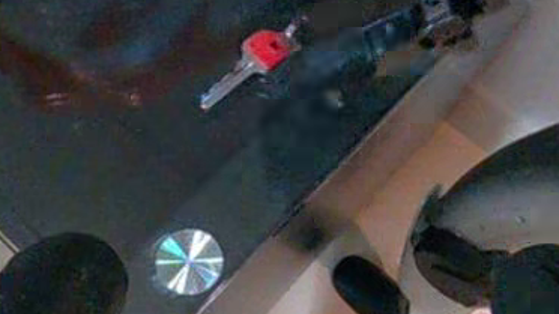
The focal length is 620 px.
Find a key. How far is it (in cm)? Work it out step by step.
Position in the image: (266, 47)
Opposite edges: (200, 102), (288, 31)
Size in pixels = √((288 - 200)² + (102 - 31)²) = 113 px
Actual size ≈ 5.5 cm
Distance from the camera = focal length × actual size / size in pixels = 620 × 5.5 / 113 = 30.2 cm
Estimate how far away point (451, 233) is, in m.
0.48
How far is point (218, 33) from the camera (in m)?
0.30
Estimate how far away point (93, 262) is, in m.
0.09
